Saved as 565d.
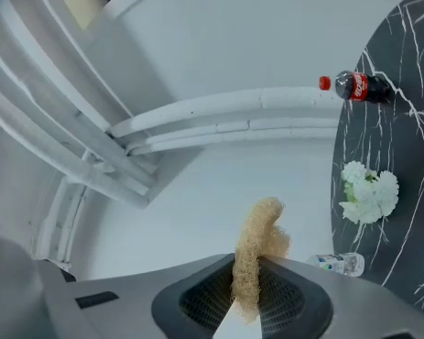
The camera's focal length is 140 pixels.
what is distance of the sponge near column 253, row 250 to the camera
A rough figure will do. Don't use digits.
Nine centimetres
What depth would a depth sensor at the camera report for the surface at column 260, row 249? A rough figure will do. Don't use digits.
Nine centimetres
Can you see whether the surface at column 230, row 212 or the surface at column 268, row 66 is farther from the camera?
The surface at column 230, row 212
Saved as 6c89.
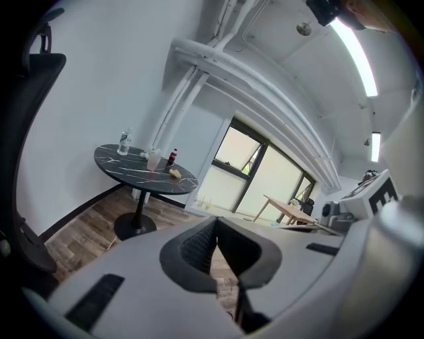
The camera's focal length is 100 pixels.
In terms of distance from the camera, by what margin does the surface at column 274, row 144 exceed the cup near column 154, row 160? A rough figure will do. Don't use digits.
One hundred thirty-six centimetres
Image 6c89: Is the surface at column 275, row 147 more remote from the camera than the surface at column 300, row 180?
Nope
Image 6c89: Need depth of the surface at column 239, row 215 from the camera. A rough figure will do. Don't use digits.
Two hundred one centimetres
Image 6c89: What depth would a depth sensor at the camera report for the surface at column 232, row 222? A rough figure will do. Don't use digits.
Ten centimetres
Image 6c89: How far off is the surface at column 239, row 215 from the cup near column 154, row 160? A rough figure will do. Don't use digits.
Two hundred three centimetres
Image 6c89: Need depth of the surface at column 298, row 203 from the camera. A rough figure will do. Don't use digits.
One hundred sixty-five centimetres
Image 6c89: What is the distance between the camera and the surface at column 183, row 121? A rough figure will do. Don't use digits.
One hundred twenty-seven centimetres
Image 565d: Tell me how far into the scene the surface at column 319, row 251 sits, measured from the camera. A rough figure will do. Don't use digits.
Forty-nine centimetres
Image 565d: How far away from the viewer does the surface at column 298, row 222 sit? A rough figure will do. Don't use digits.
Sixty-one centimetres
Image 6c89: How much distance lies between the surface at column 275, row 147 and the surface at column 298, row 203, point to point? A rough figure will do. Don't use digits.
One hundred thirty centimetres
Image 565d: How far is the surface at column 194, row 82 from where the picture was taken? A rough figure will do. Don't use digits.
Sixty-nine centimetres
